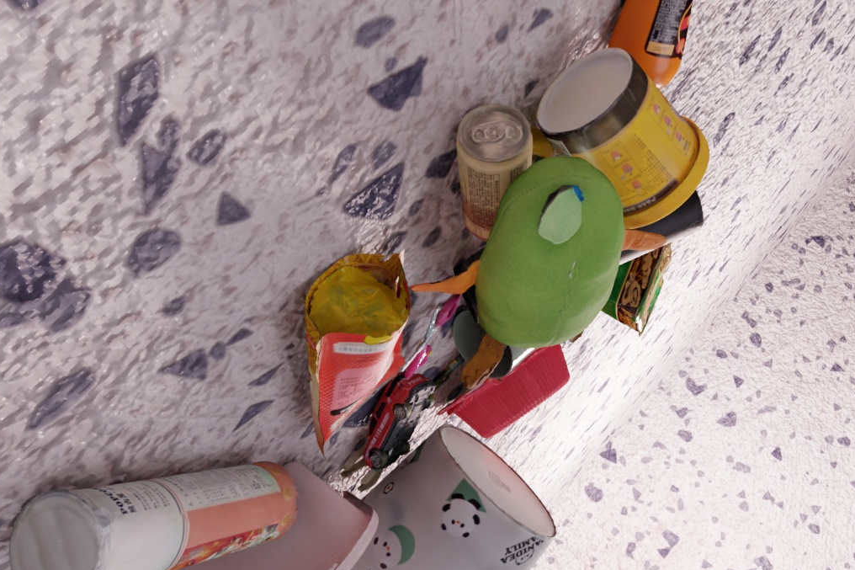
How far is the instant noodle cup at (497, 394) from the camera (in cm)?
96.4
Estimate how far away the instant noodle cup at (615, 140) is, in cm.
65.9
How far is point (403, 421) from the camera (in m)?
0.802
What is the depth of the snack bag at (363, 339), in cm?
64.8
